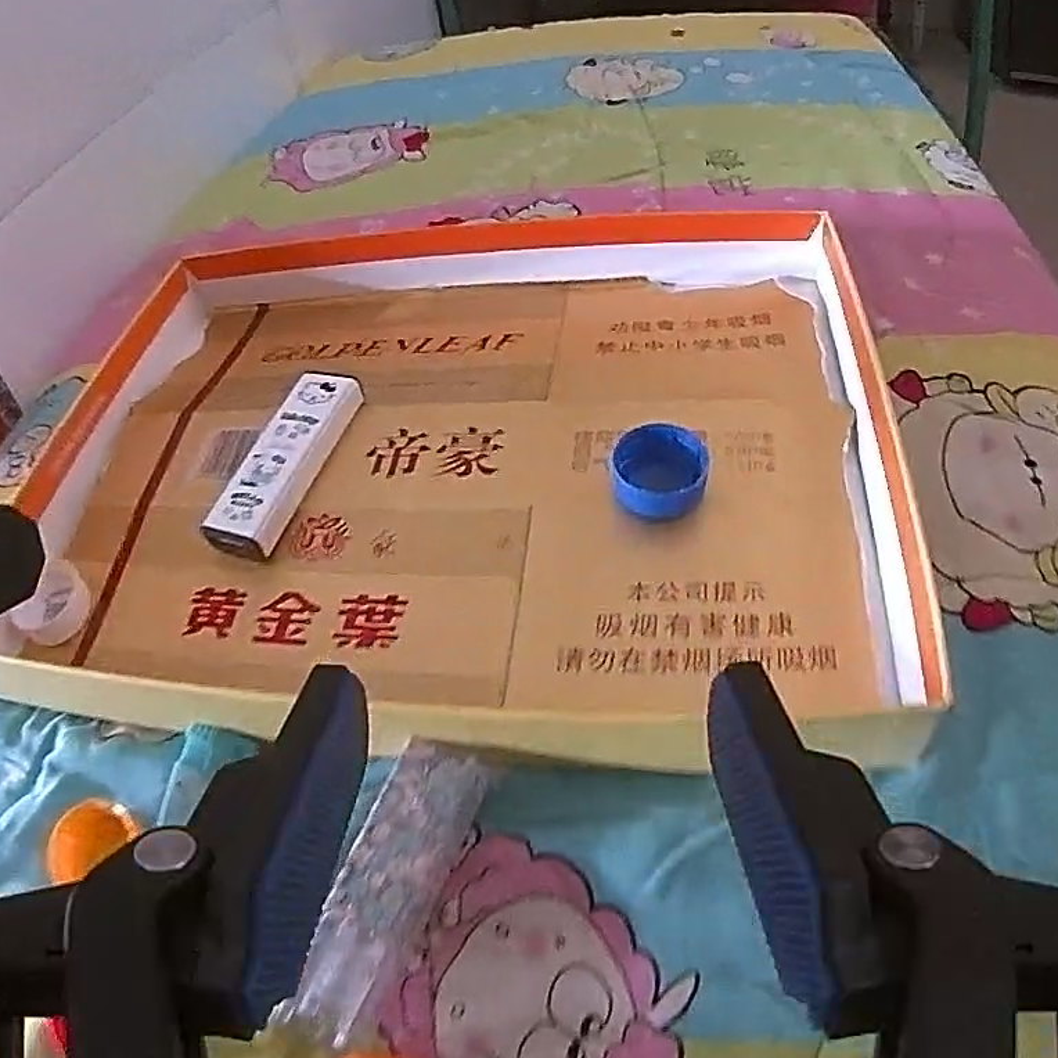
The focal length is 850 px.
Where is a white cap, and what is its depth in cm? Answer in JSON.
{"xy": [56, 597], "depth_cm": 26.1}
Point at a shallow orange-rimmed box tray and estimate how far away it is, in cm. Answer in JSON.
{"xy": [893, 468], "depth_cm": 23.1}
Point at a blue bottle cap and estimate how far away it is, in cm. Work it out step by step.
Position in the image: (657, 468)
Edges: (610, 473), (708, 473)
Size in pixels = 708 - 610 = 98 px
Physical size ≈ 3.2 cm
Distance from the camera = focal length * physical size / size in pixels = 850 * 3.2 / 98 = 27.8 cm
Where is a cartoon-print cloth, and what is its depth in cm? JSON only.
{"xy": [1008, 272], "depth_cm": 34.7}
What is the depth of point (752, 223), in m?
0.337
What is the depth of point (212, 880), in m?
0.073
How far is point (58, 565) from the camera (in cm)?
26.8
